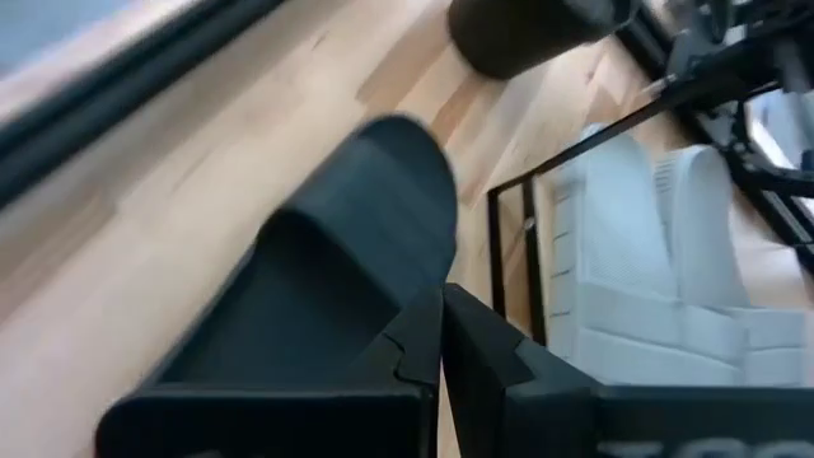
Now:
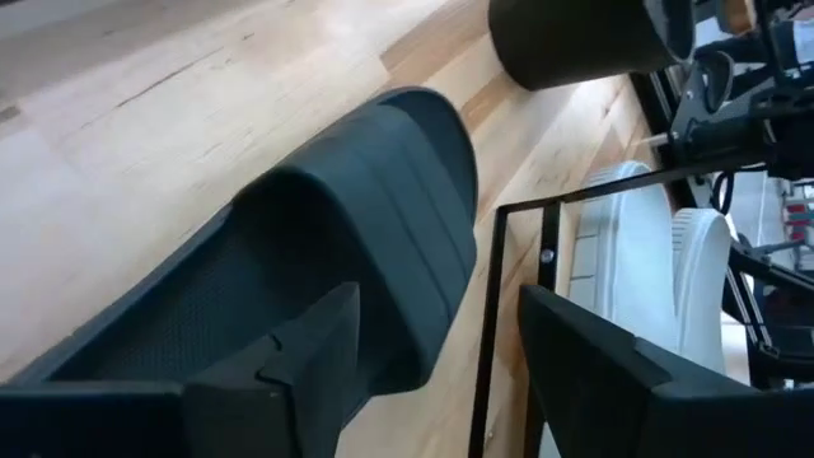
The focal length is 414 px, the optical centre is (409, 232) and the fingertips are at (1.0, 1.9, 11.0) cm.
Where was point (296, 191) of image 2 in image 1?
[294, 224]
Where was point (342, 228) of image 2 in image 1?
[333, 241]
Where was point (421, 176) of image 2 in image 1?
[390, 190]
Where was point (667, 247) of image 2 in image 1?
[648, 192]
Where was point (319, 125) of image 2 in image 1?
[315, 164]
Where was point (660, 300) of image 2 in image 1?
[646, 241]
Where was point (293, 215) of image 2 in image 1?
[300, 239]
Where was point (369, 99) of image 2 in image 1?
[348, 135]
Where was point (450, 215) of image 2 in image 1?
[425, 215]
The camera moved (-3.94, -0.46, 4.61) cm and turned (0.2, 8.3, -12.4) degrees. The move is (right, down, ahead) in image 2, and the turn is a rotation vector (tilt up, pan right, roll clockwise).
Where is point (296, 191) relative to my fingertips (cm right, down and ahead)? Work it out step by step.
Match in image 1: (294, 224)
Lens distortion: small
Corrected for the turn = (294, 224) rotated by (-0.2, -8.3, 12.4) degrees = (231, 193)
Disparity in x = 231 - 296 = -65 px
Pixels from centre = 231 - 409 = -178 px
Depth = (focal length · move right - pixels from centre · move ahead) / disparity = (414 · (-3.94) - (-178) · 4.61) / (-65) = (-1631.16 - (-820.58)) / (-65) = -810.58 / (-65) = 12.5 cm
Right of the camera = (x - centre x) · depth / focal length = (296 - 409) · 12.5 / 414 = -3.4 cm
Down from the camera = (y - centre y) · depth / focal length = (191 - 232) · 12.5 / 414 = -1.2 cm
From the fingertips = (right, down, depth) - fingertips = (-3.4, -1.2, 12.5) - (1.0, 1.9, 11.0) = (-4.4, -3.1, 1.5) cm
Between the fingers? no
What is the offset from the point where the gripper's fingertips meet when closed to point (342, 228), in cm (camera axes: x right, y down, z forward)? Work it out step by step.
Match in image 1: (333, 241)
Lens distortion: small
Corrected for the turn = (333, 241) rotated by (-0.2, -8.3, 12.4) degrees = (269, 219)
Disparity in x = 269 - 342 = -73 px
Pixels from centre = 269 - 409 = -140 px
Depth = (focal length · move right - pixels from centre · move ahead) / disparity = (414 · (-3.94) - (-140) · 4.61) / (-73) = (-1631.16 - (-645.4)) / (-73) = -985.76 / (-73) = 13.5 cm
Right of the camera = (x - centre x) · depth / focal length = (342 - 409) · 13.5 / 414 = -2.2 cm
Down from the camera = (y - centre y) · depth / focal length = (228 - 232) · 13.5 / 414 = -0.1 cm
From the fingertips = (right, down, depth) - fingertips = (-2.2, -0.1, 13.5) - (1.0, 1.9, 11.0) = (-3.2, -2.0, 2.5) cm
Between the fingers? no
